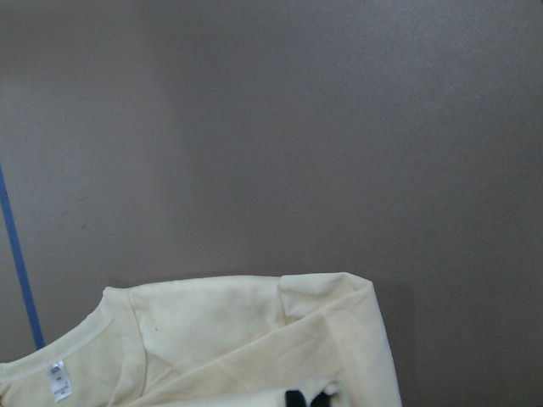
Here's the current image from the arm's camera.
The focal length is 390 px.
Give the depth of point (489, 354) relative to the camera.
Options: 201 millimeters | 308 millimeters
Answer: 201 millimeters
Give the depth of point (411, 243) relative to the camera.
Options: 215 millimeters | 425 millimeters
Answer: 215 millimeters
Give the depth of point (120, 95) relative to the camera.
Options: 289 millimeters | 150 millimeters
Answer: 289 millimeters
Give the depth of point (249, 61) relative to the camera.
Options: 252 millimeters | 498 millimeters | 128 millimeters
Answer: 252 millimeters
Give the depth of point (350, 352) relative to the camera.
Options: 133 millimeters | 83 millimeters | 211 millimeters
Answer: 211 millimeters
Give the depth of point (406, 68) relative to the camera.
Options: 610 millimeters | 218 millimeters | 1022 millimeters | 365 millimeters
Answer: 218 millimeters
